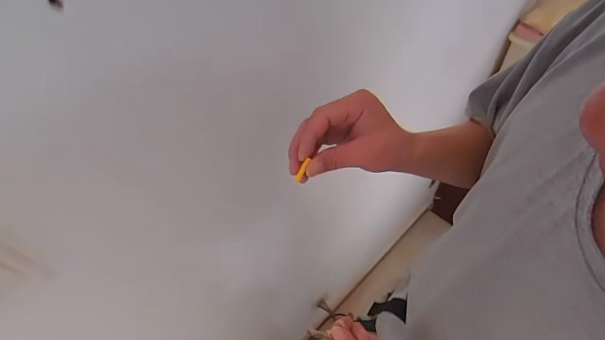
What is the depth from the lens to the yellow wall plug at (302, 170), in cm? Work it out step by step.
Edge pixels: (308, 157), (296, 182)
True size parallel to the image plane ≈ 2.8 cm
Size in the image = sqrt((308 - 296)^2 + (182 - 157)^2) = 28 px
Focal length ≈ 340 px
Depth = focal length * true size / size in the image = 340 * 2.8 / 28 = 34.0 cm
